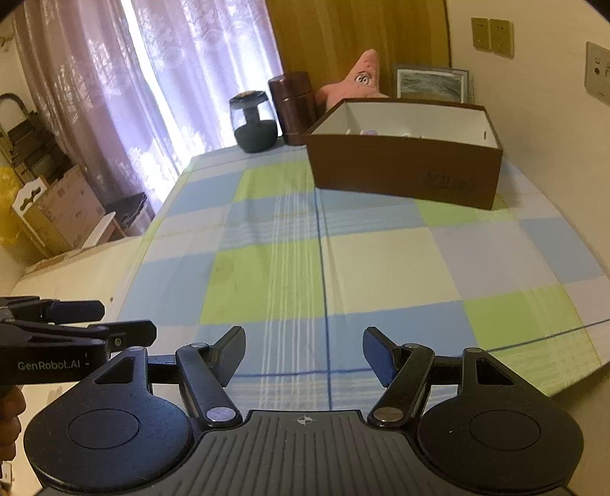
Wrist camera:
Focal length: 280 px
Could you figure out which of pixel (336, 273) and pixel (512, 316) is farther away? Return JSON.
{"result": "pixel (336, 273)"}
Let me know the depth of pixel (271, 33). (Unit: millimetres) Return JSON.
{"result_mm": 1154}
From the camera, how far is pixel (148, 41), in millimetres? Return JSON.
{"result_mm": 1070}
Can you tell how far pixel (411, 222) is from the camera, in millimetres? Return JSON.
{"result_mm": 430}
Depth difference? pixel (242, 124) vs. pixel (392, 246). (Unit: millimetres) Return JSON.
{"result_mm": 299}
